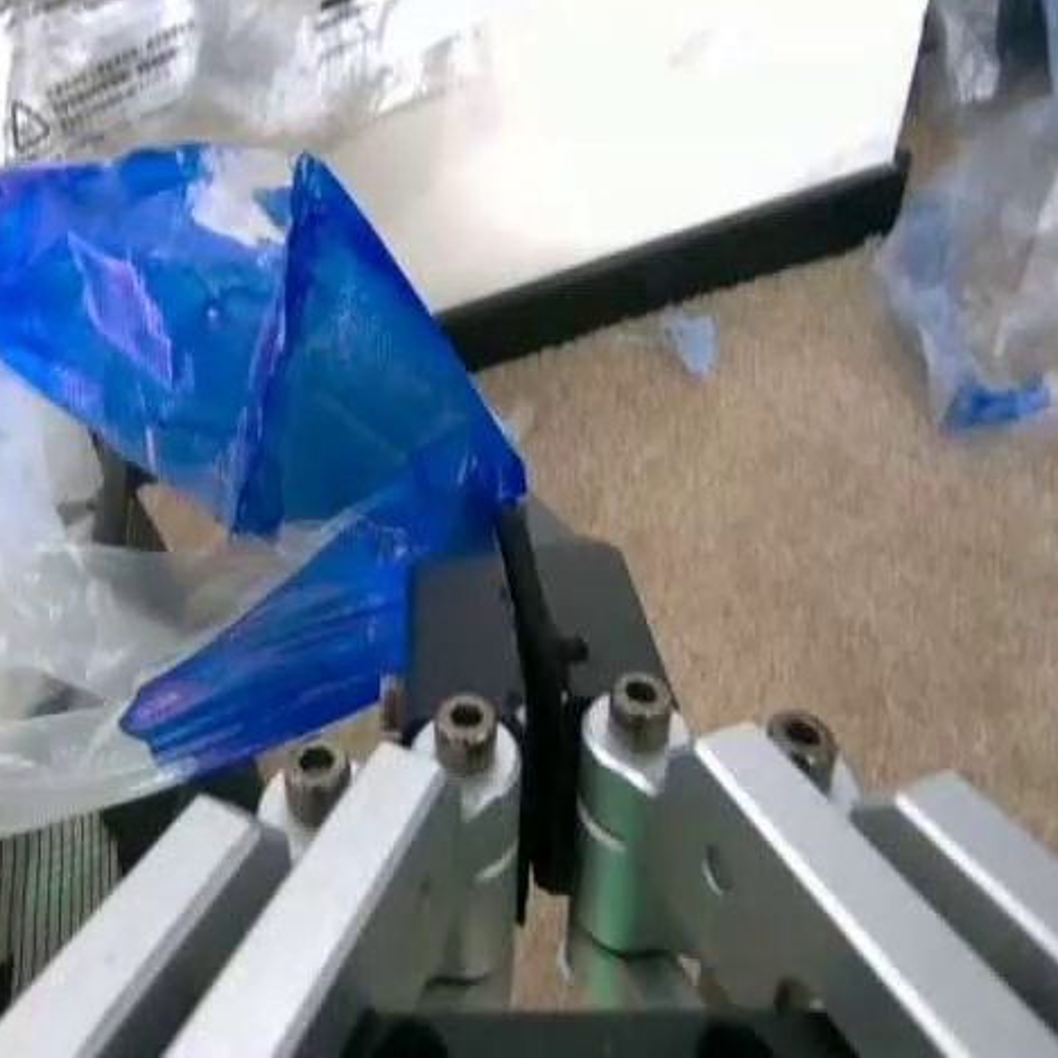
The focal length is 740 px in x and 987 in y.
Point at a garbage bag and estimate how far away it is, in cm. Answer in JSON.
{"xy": [1013, 265], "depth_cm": 48.6}
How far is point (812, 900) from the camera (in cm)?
6.4
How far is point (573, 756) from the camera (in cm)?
9.5
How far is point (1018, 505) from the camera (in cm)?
45.6
